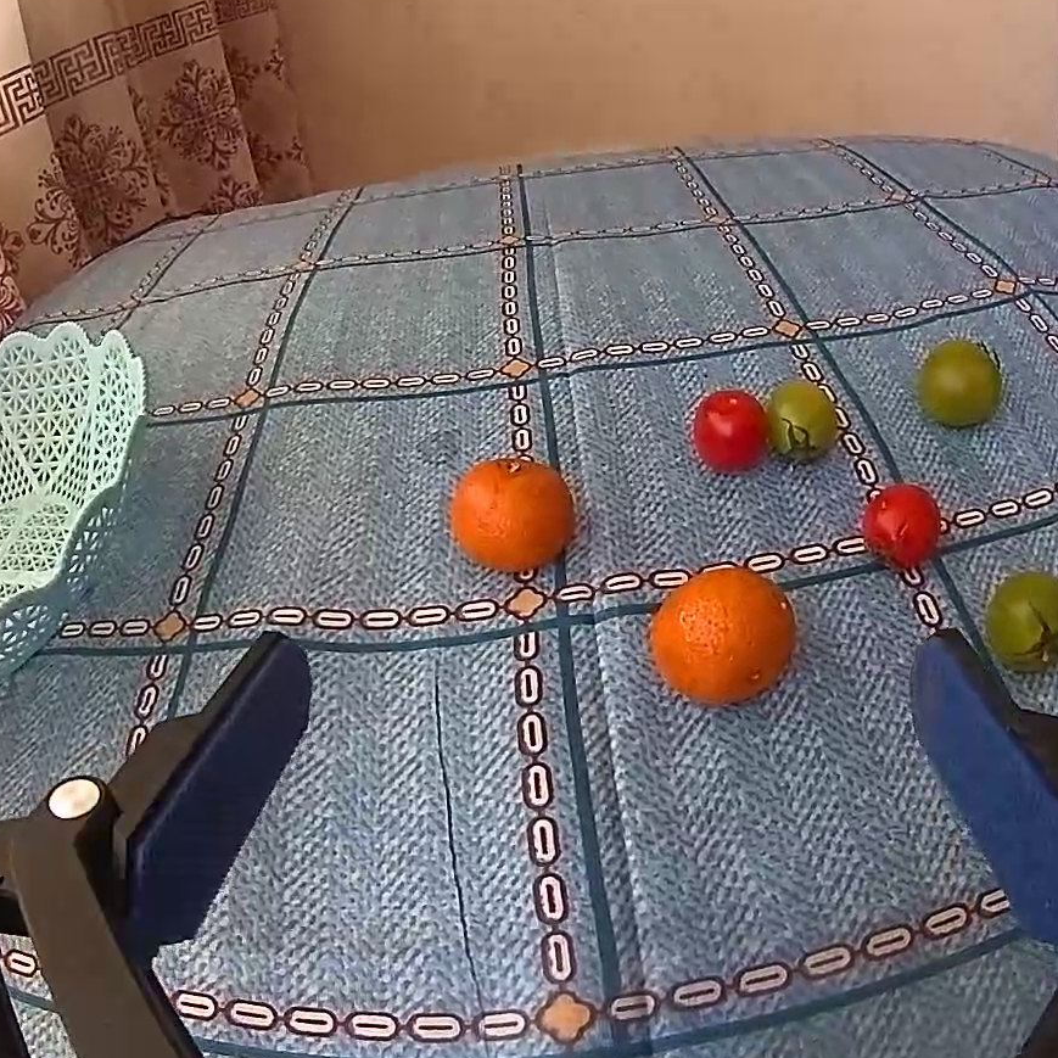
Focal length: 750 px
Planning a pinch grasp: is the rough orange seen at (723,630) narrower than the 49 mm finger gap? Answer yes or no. yes
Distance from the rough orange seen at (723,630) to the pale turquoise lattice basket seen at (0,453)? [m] 0.341 m
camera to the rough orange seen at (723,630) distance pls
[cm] 18.3 cm
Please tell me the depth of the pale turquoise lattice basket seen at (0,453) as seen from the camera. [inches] 11.0 in
